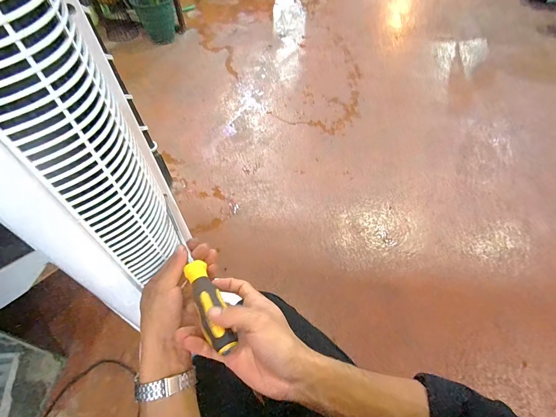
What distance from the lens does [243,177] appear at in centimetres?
124.1

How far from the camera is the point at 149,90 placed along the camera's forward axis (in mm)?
1520

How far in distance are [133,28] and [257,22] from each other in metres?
0.767

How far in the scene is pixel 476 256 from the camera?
1.002 meters

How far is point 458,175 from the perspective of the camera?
1188 millimetres

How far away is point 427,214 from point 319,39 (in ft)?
4.390

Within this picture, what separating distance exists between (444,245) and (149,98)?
1402mm

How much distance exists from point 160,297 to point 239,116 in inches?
49.37

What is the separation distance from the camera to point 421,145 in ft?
4.228

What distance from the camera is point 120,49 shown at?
72.37 inches

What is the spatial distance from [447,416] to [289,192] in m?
0.913

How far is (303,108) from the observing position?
1.484 meters

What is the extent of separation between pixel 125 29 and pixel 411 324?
6.829 ft

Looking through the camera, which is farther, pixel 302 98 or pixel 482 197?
pixel 302 98

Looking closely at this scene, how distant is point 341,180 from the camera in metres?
1.221

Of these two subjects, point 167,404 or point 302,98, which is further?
point 302,98

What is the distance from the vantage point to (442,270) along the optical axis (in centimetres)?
98.0

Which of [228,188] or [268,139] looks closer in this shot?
[228,188]

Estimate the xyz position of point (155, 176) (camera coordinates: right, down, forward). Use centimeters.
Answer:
(-15.9, -4.2, 40.4)

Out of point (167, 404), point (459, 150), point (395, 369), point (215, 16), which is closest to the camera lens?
point (167, 404)

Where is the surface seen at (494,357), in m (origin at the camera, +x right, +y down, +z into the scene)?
(0.571, 0.391, 0.819)

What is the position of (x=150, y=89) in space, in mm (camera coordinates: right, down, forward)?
(-630, -585, 1532)

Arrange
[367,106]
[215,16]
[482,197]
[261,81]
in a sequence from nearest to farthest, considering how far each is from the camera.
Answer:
[482,197]
[367,106]
[261,81]
[215,16]
